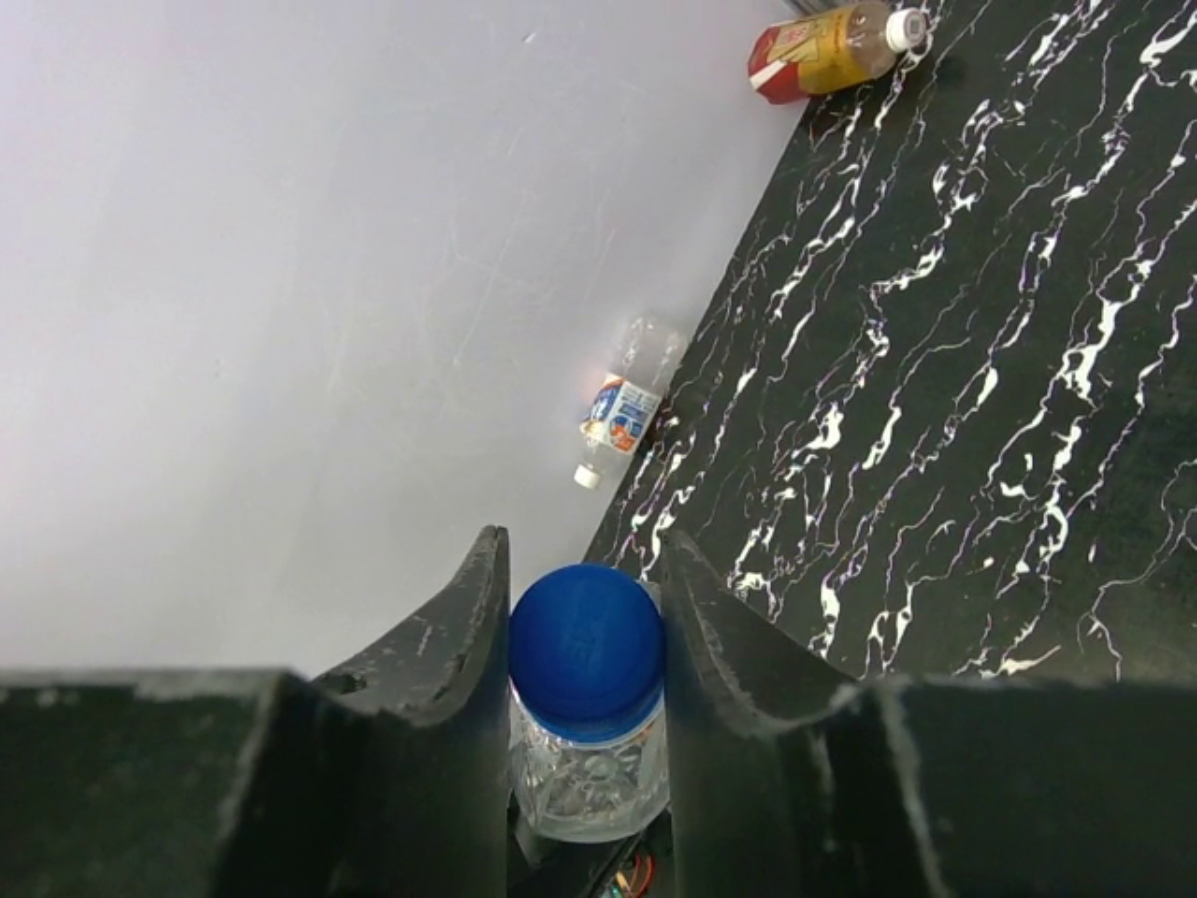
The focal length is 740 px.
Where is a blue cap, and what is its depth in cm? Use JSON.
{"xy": [588, 631], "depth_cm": 13.1}
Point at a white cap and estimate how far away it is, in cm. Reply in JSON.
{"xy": [911, 32], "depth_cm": 61.7}
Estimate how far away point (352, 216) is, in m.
0.66
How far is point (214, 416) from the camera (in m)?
0.67
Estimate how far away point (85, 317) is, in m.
0.60
